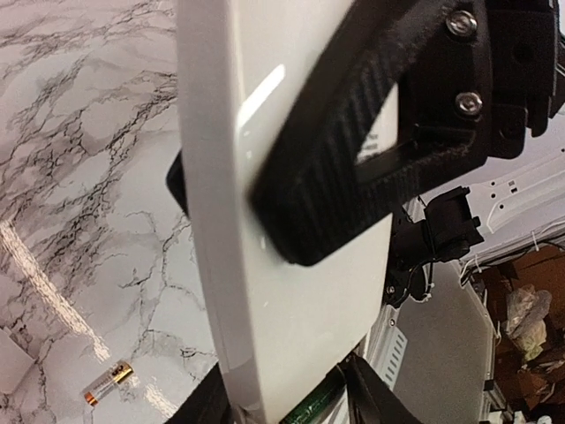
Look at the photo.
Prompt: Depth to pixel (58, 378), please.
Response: 14.4 cm

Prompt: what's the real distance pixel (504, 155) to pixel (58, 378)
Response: 27.4 cm

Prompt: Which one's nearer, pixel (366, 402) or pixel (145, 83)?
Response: Pixel (366, 402)

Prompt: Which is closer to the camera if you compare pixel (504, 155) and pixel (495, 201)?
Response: Pixel (504, 155)

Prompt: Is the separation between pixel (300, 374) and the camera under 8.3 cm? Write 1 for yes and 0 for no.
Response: 1

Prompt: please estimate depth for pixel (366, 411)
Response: 6.7 cm

